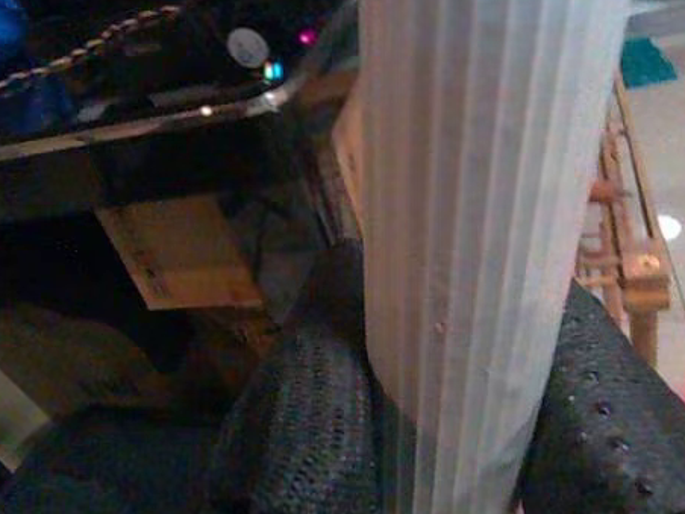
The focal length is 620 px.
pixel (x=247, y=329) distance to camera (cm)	80.6
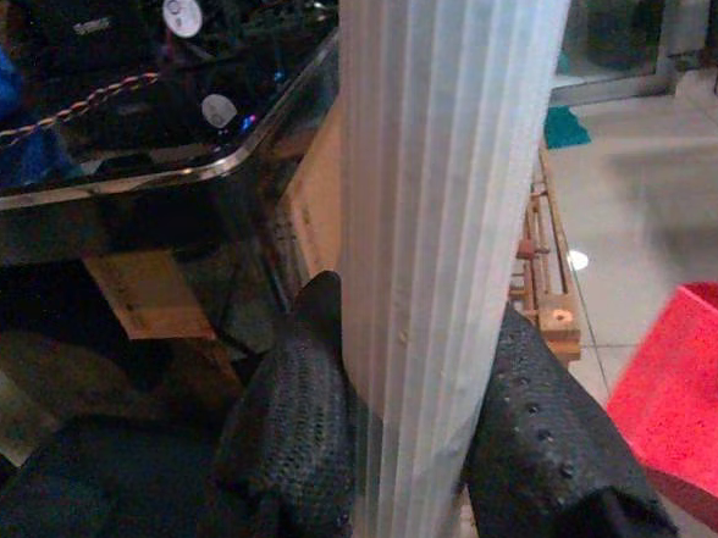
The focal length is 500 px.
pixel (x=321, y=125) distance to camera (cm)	57.8
